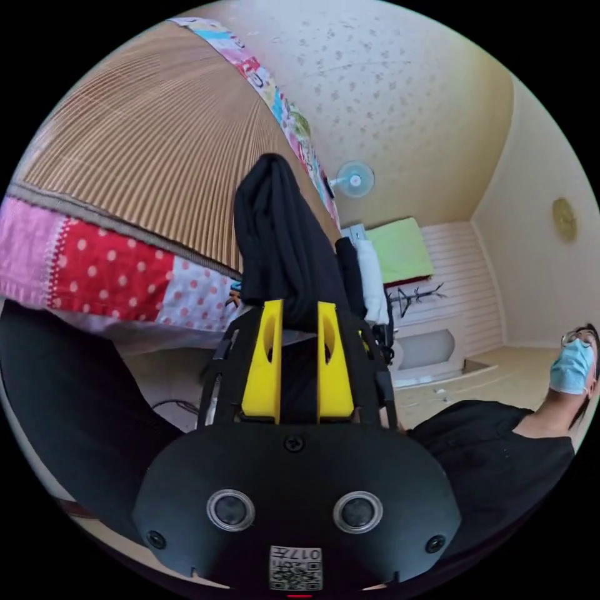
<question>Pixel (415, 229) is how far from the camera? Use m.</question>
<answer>1.70</answer>
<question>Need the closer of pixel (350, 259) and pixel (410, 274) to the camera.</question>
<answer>pixel (350, 259)</answer>
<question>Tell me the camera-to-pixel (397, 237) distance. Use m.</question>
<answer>1.78</answer>
